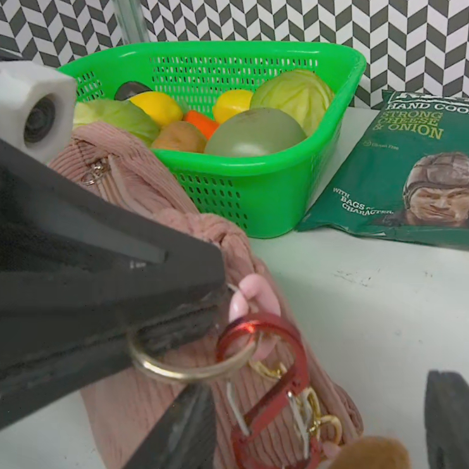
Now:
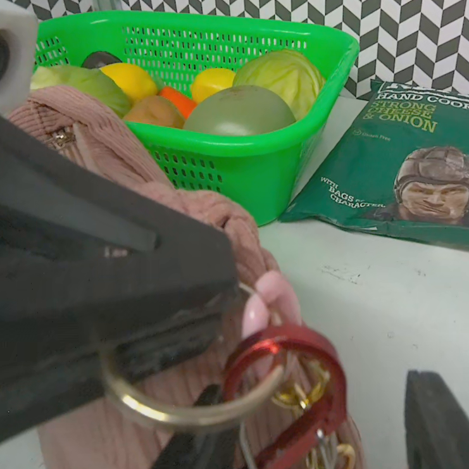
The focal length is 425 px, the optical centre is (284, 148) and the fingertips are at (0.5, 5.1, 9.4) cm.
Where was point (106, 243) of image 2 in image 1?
[131, 258]
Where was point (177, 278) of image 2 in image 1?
[179, 281]
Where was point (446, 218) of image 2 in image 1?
[450, 221]
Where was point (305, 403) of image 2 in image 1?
[282, 374]
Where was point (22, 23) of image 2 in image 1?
[65, 87]
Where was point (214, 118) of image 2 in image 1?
[231, 140]
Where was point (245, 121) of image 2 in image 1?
[260, 141]
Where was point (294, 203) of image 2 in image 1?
[309, 213]
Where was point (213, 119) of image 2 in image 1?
[231, 141]
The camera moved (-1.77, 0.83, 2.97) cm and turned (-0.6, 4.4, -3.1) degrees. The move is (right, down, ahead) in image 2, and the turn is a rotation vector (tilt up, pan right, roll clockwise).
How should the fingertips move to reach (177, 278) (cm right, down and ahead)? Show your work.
Same point in image 1: (179, 281)
Lens distortion: small
Corrected for the turn = (179, 281) rotated by (0.6, -4.4, 3.1) degrees = (137, 272)
Parallax in x = 137 - 177 = -40 px
Pixels from centre = 137 - 284 = -147 px
Depth = (focal length × move right - pixels from centre × move ahead) / parallax = (425 × (-1.77) - (-147) × 2.97) / (-40) = (-752.25 - (-436.59)) / (-40) = -315.66 / (-40) = 7.9 cm
Right of the camera = (x - centre x) × depth / focal length = (177 - 284) × 7.9 / 425 = -2.0 cm
Down from the camera = (y - centre y) × depth / focal length = (278 - 148) × 7.9 / 425 = 2.4 cm
From the fingertips = (right, down, depth) - fingertips = (-2.0, 2.4, 7.9) - (0.5, 5.1, 9.4) = (-2.5, -2.7, -1.5) cm
Between the fingers? no
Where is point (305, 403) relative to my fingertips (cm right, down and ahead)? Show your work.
Same point in image 1: (282, 374)
Lens distortion: small
Corrected for the turn = (282, 374) rotated by (0.6, -4.4, 3.1) degrees = (237, 368)
Parallax in x = 237 - 305 = -68 px
Pixels from centre = 237 - 284 = -47 px
Depth = (focal length × move right - pixels from centre × move ahead) / parallax = (425 × (-1.77) - (-47) × 2.97) / (-68) = (-752.25 - (-139.59)) / (-68) = -612.66 / (-68) = 9.0 cm
Right of the camera ≈ 0.4 cm
Down from the camera ≈ 5.0 cm
From the fingertips = (right, down, depth) - fingertips = (0.4, 5.0, 9.0) - (0.5, 5.1, 9.4) = (-0.1, -0.1, -0.4) cm
Between the fingers? yes
